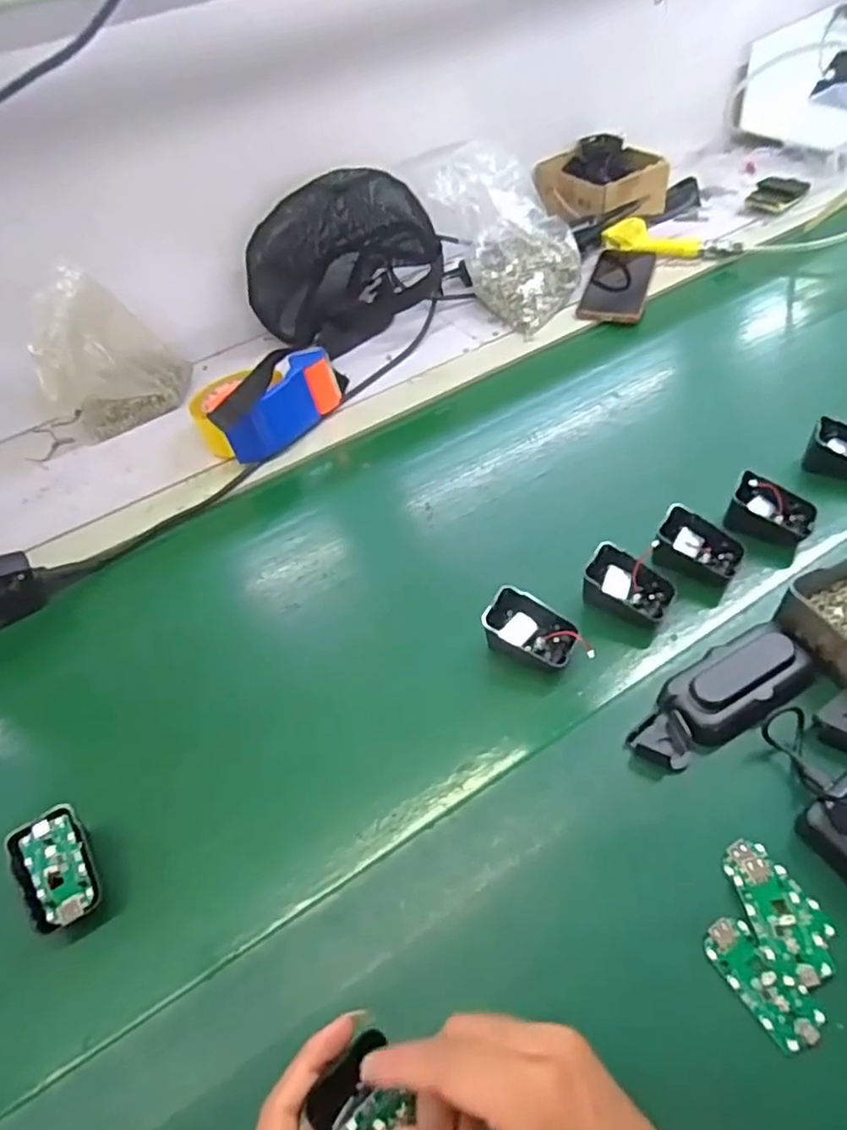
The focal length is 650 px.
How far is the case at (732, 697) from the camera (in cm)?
44.9
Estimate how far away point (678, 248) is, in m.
0.864
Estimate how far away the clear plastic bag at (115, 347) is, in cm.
73.4
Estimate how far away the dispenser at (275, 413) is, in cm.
71.5
